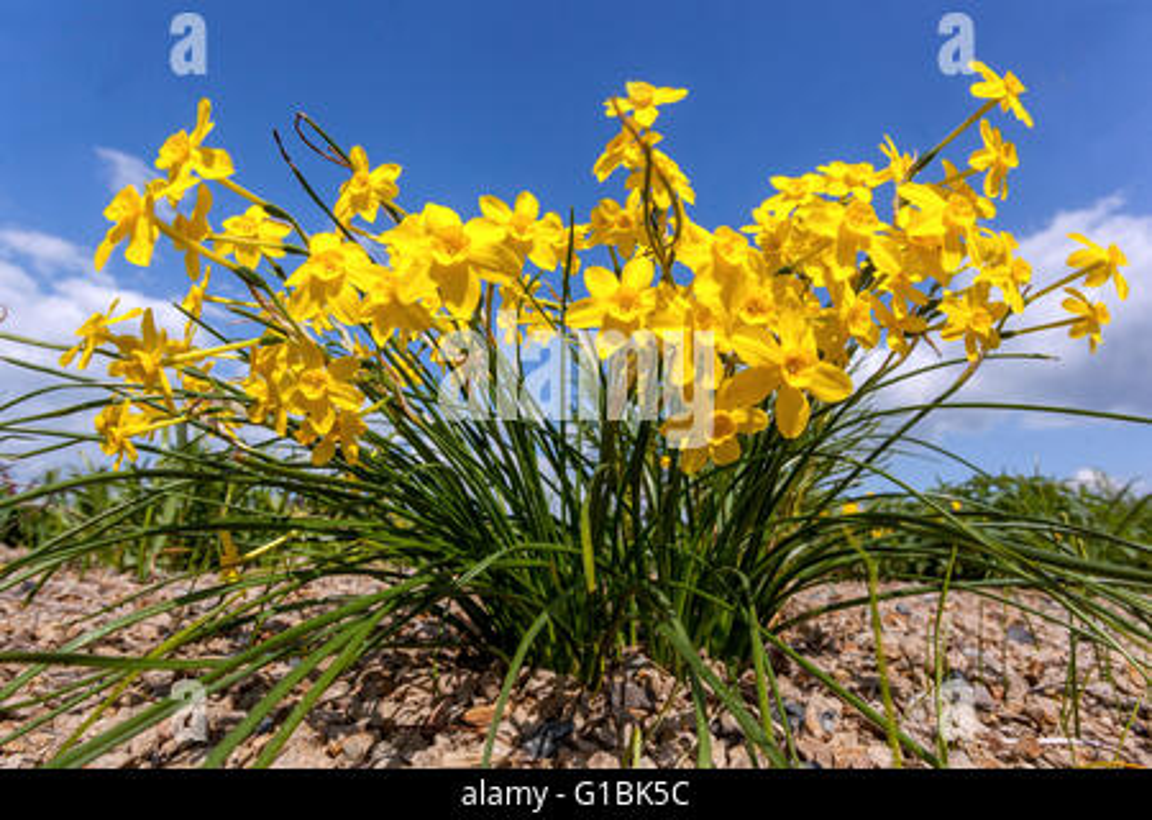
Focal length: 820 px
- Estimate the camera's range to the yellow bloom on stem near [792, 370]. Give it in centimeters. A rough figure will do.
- 21 centimeters
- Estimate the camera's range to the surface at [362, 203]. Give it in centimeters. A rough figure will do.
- 27 centimeters
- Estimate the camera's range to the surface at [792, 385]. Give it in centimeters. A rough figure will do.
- 21 centimeters
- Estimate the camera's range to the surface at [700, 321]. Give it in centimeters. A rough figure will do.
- 21 centimeters
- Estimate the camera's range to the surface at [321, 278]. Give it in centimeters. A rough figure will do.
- 23 centimeters
